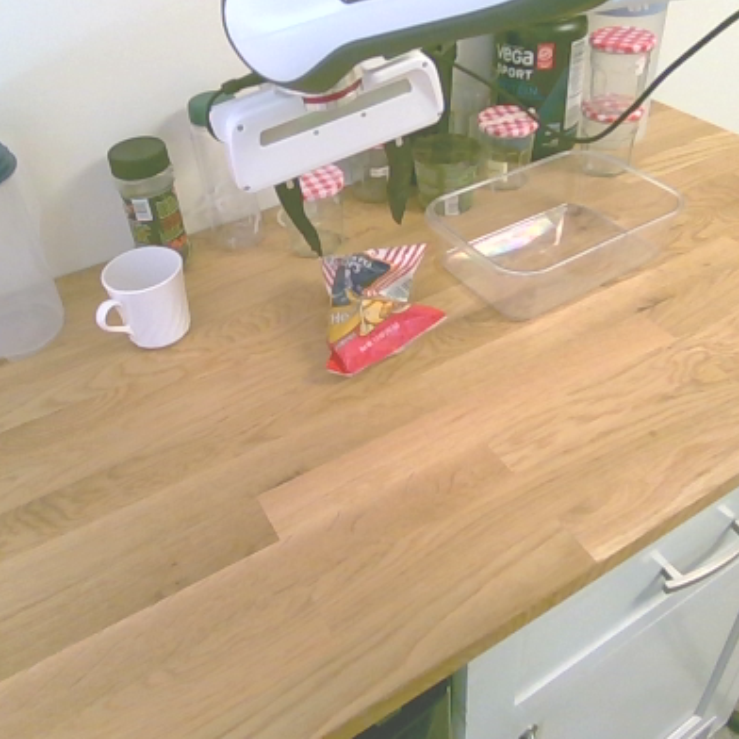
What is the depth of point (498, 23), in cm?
37.0
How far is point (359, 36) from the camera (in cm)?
41.5
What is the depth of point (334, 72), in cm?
44.5
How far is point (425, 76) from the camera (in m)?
0.642
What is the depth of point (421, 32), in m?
0.392
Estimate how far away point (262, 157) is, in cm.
63.0
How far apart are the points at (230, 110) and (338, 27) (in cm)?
21.1
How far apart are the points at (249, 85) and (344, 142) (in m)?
0.097
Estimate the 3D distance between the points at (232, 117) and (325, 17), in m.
0.203
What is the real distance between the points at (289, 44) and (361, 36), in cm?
4.7
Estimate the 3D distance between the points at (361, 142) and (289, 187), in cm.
7.5
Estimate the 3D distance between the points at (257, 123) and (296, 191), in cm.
8.2
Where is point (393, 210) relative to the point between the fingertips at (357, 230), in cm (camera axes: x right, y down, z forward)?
3.6, -2.1, 0.3
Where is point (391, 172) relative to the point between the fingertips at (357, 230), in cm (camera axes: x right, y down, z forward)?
3.2, -5.2, -3.9
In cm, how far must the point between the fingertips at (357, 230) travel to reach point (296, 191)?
9.1
